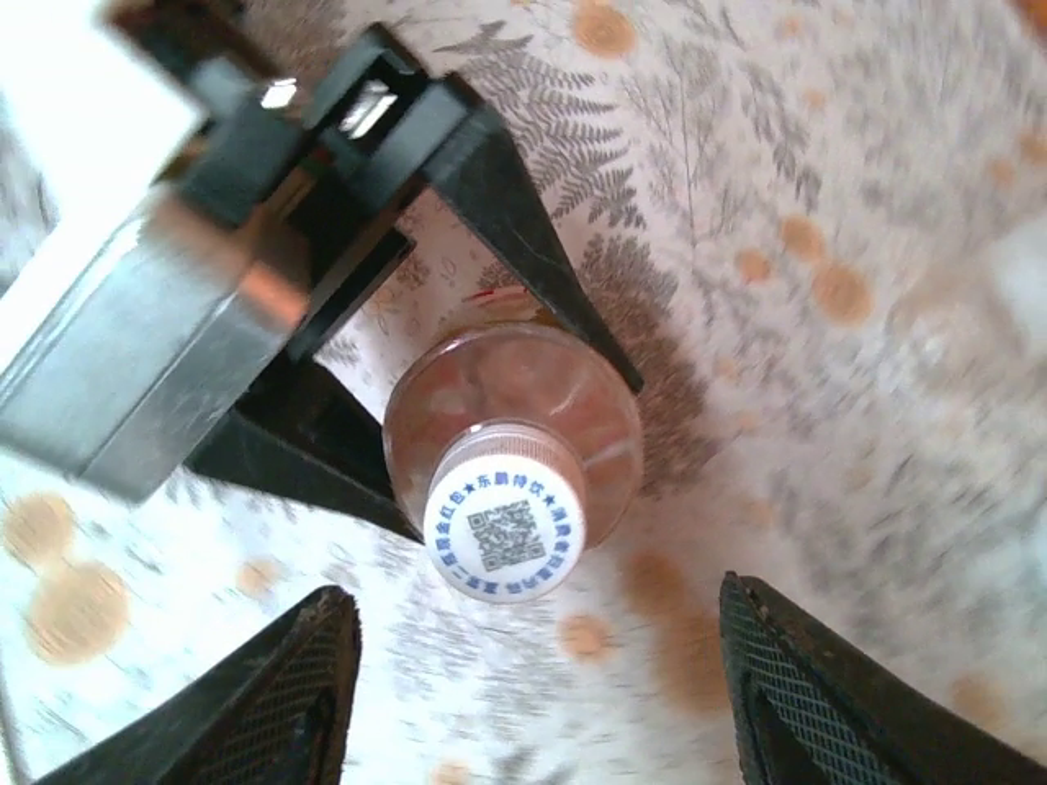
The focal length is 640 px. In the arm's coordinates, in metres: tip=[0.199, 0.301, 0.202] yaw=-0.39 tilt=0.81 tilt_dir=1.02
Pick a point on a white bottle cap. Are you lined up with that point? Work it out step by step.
White bottle cap: pixel (503, 524)
Where the gripper would land if lowered straight down: (516, 612)
Error right in the picture ≈ -0.003 m
Error up in the picture ≈ 0.016 m
Picture right, in the arm's axes = (cos(yaw), sin(yaw)) = (cos(-0.39), sin(-0.39)) = (0.925, -0.380)
Picture up, in the arm's axes = (-sin(yaw), cos(yaw)) = (0.380, 0.925)
Move = error right × picture right + error up × picture up = -0.003 × (0.925, -0.380) + 0.016 × (0.380, 0.925) = (0.003, 0.016) m
Goal = tip + move = (0.199, 0.301) + (0.003, 0.016) = (0.202, 0.317) m
Distance to move = √(0.003² + 0.016²) = 0.016 m
Lined up (within 0.02 m)? 0.016 < 0.02, so yes
